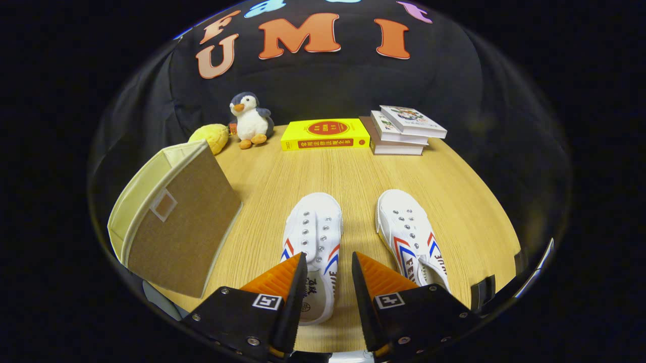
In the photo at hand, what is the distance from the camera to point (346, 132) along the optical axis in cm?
48.9

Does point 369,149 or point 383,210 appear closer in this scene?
point 383,210

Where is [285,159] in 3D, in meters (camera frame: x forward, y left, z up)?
(0.450, 0.122, 0.092)

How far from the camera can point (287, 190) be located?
0.35m

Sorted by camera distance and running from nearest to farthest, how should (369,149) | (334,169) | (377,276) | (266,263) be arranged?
(377,276) → (266,263) → (334,169) → (369,149)

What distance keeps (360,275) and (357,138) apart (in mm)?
440

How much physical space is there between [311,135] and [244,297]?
1.603 feet

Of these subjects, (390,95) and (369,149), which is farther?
(390,95)

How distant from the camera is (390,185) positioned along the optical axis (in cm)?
35.3

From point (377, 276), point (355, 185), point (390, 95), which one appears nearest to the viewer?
point (377, 276)

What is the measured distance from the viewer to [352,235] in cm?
26.2

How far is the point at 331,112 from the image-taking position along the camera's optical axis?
67.7 cm

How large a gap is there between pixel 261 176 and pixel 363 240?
292 mm

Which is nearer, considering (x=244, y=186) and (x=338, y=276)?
(x=338, y=276)

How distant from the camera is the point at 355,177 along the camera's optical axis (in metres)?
0.38

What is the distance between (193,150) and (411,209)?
0.35 metres

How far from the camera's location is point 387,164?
0.42m

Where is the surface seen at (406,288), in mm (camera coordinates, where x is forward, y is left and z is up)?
(78, -49, -73)

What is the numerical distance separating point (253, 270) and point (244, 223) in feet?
0.36

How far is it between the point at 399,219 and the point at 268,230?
21.7 cm

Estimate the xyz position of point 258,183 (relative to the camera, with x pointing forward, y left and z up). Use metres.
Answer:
(0.369, 0.167, 0.013)

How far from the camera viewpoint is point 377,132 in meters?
0.48

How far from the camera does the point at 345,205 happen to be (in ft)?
1.03
